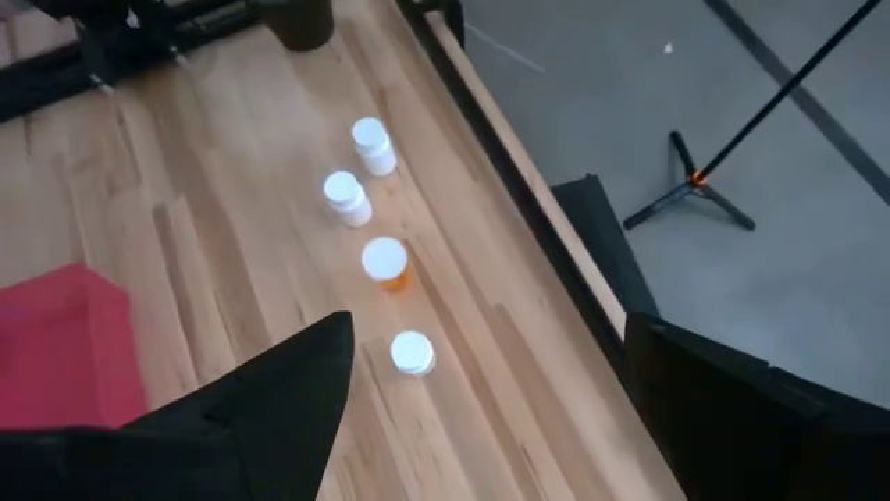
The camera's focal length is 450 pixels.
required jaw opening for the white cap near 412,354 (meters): 0.04
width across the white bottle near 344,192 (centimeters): 4
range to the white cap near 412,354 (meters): 0.42
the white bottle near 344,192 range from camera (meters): 0.48
